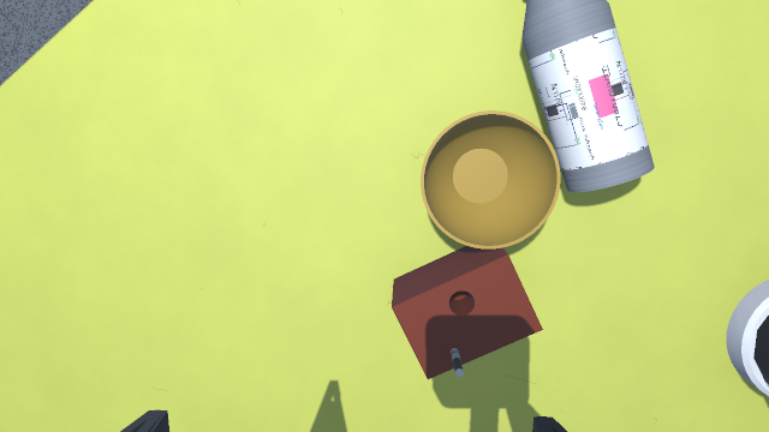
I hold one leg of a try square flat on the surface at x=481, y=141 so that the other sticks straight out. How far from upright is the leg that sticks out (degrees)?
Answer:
49
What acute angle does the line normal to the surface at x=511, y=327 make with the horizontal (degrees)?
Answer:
90
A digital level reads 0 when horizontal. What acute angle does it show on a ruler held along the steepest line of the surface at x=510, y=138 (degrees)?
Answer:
57
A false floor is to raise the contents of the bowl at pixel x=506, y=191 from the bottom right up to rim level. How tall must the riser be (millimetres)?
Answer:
42
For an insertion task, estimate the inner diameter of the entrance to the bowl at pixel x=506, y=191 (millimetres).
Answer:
81
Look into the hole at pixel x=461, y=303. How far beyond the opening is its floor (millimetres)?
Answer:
30
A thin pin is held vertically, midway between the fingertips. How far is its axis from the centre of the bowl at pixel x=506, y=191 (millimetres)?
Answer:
83
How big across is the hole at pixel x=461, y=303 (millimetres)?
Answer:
15
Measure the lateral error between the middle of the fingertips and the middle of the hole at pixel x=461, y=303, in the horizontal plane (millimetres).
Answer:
54
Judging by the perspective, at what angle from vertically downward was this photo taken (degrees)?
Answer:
9
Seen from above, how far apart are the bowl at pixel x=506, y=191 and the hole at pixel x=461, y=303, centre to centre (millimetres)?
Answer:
74
